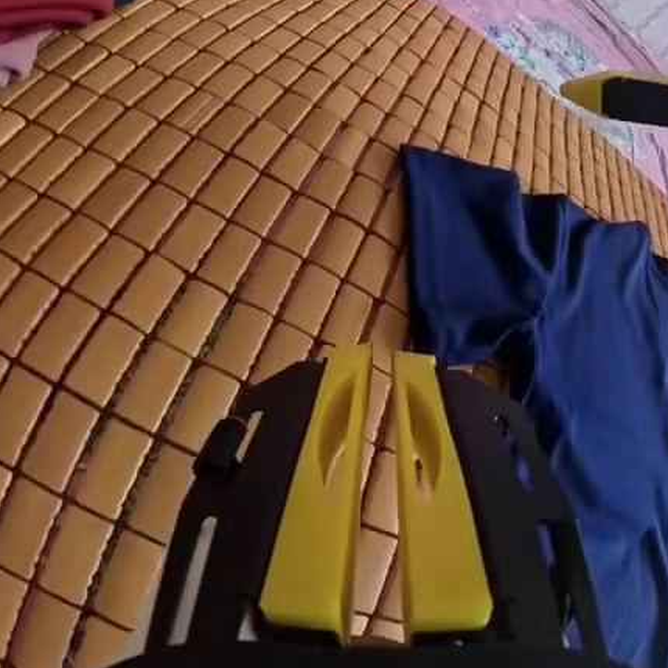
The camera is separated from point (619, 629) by 282 mm.
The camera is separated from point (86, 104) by 287 mm.
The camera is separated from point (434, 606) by 59 mm.
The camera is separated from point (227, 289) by 275 mm.
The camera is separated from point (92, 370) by 226 mm.
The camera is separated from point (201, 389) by 245 mm.
